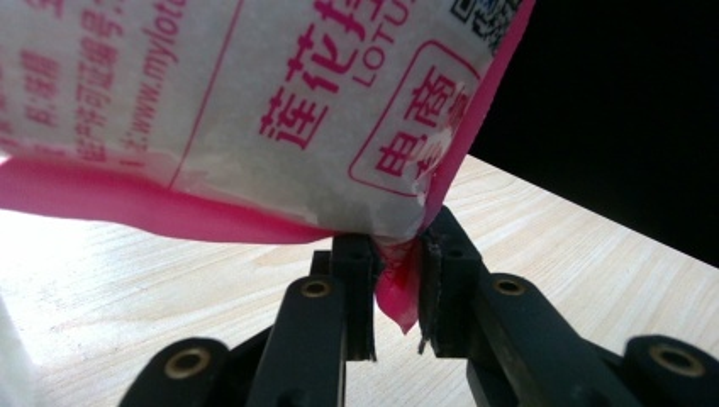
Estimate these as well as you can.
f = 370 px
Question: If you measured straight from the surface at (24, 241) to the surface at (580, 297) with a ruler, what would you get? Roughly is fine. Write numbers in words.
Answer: thirty centimetres

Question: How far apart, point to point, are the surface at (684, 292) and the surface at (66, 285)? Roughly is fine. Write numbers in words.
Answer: thirty-four centimetres

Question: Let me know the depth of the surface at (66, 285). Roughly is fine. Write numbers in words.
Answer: seventeen centimetres

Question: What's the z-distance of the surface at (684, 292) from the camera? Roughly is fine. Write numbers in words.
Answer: twenty-three centimetres

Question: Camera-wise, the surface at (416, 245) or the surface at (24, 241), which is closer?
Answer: the surface at (416, 245)

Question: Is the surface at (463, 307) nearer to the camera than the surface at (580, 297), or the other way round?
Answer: the surface at (463, 307)

